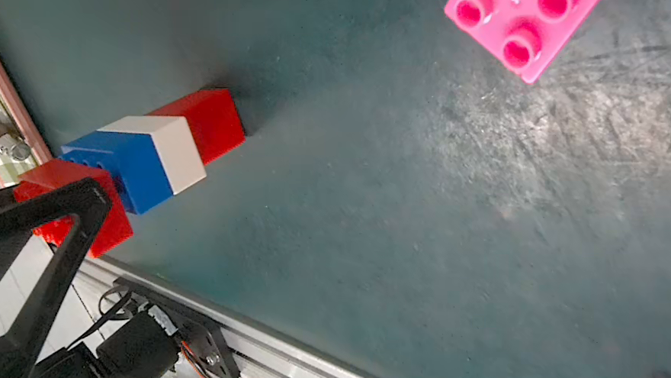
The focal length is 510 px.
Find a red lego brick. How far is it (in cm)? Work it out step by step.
Position in the image: (212, 114)
Edges: (187, 96), (214, 159)
Size in pixels = sqrt((214 - 187)^2 + (159 - 96)^2) = 69 px
Actual size ≈ 3.6 cm
Distance = focal length * actual size / size in pixels = 510 * 3.6 / 69 = 26.6 cm
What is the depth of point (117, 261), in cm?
56.8
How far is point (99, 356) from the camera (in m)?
0.489
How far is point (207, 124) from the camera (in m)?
0.283
